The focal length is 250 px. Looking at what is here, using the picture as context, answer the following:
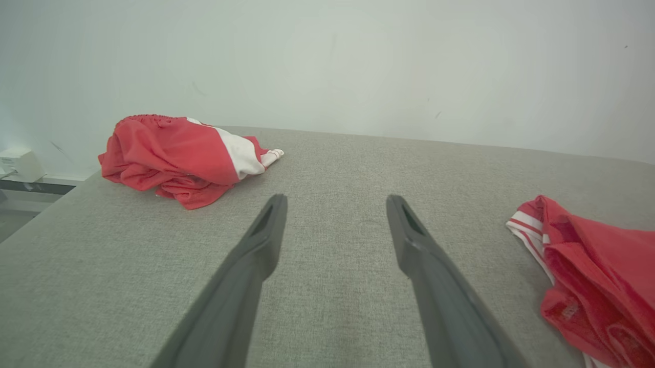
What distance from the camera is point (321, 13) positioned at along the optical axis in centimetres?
49.8

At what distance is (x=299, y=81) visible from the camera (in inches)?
22.49

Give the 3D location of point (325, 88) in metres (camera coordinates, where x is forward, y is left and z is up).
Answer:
(0.576, 0.002, 0.248)

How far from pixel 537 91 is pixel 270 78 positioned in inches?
24.25

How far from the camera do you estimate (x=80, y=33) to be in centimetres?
53.3

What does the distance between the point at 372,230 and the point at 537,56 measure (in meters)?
0.602

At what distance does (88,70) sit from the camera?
22.76 inches

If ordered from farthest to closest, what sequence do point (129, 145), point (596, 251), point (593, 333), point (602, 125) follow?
1. point (602, 125)
2. point (129, 145)
3. point (596, 251)
4. point (593, 333)

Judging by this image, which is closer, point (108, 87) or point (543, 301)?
point (543, 301)

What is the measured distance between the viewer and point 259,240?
8.3 centimetres

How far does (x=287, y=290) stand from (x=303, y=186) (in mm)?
129

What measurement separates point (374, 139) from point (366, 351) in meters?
0.335

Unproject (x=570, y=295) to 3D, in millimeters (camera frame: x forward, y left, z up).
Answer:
(172, -179, -74)

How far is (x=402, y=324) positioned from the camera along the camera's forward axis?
173mm

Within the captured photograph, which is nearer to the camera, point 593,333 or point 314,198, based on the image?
point 593,333

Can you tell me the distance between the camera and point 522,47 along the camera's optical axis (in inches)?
20.02

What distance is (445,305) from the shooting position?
6.6 cm

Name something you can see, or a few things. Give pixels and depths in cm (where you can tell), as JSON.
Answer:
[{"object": "white box", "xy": [18, 164]}, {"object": "garment", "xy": [593, 266], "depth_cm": 16.9}]
